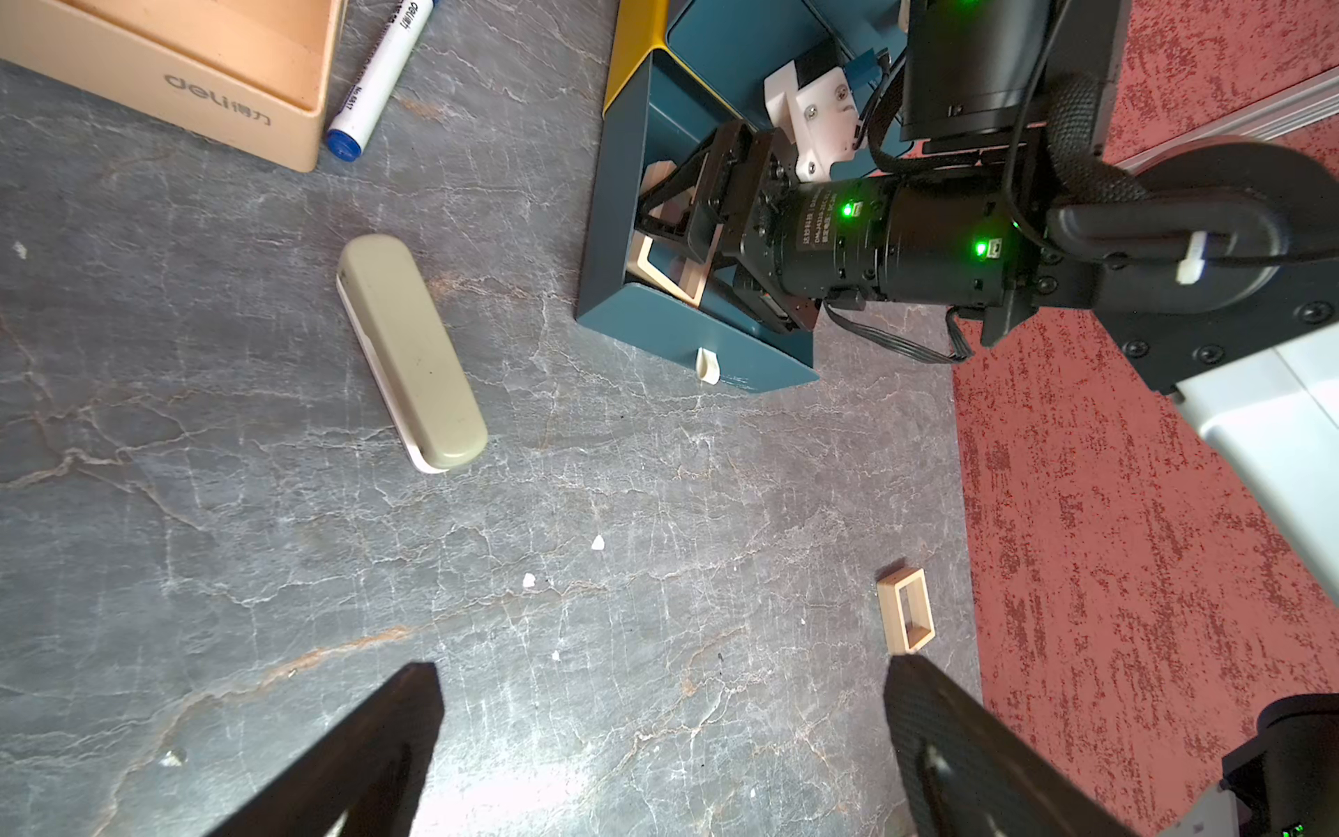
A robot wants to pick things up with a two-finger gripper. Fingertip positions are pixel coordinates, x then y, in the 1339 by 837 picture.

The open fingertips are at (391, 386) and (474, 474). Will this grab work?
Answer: No

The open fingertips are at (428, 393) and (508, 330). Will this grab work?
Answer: No

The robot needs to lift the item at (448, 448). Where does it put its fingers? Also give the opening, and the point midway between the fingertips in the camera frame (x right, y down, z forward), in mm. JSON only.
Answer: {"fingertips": [[330, 395], [471, 343]], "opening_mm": 70, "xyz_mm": [-128, -22, 235]}

